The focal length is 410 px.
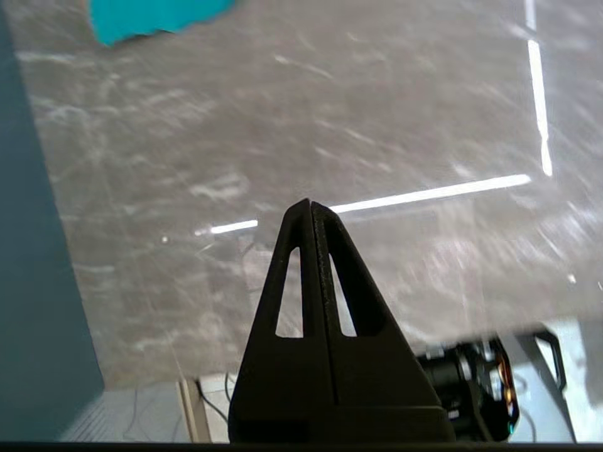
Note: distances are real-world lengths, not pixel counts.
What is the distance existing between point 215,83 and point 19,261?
0.172 meters

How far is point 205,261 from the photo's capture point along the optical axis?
0.296 m

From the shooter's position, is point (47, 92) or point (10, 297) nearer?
point (10, 297)

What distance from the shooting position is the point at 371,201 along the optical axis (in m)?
0.301

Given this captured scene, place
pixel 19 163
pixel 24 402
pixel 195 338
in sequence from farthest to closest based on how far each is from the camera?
pixel 195 338
pixel 19 163
pixel 24 402

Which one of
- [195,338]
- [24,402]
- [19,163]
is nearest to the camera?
[24,402]

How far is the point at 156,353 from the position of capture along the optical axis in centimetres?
29.9

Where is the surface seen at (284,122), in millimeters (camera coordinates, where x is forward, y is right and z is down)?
(295, -13, -74)

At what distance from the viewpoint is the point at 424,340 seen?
31.0 cm

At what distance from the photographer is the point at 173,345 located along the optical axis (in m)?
0.299

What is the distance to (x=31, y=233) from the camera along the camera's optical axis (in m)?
0.248

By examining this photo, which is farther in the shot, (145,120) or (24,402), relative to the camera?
(145,120)

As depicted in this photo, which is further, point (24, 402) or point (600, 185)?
point (600, 185)

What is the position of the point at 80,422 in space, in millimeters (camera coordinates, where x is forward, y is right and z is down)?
(251, -143, 127)

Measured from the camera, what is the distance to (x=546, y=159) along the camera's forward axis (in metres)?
0.306

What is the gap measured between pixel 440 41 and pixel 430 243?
144mm

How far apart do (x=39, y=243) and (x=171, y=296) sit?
0.094 meters

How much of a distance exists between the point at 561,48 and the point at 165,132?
288 mm

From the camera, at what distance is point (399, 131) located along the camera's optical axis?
30.0 centimetres

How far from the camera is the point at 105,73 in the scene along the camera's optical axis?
0.285 metres

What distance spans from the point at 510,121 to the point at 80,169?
31.2cm

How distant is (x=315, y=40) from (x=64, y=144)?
0.641 ft

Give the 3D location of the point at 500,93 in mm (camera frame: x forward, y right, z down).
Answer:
(302, 141, -94)
